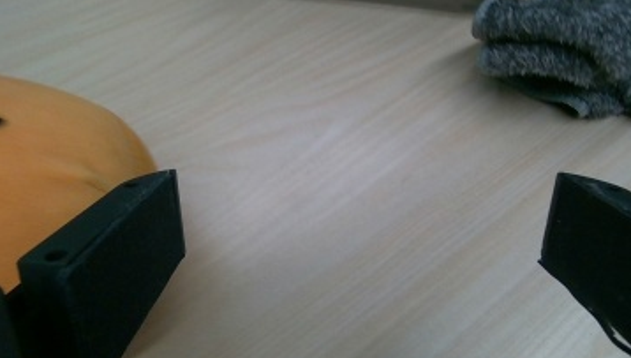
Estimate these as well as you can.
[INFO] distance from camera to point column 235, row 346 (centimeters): 16.9
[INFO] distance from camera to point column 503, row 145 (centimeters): 21.6
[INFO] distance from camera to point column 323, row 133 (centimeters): 22.5
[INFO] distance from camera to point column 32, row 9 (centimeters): 29.9
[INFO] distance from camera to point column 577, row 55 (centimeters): 20.5
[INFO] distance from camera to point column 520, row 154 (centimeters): 21.2
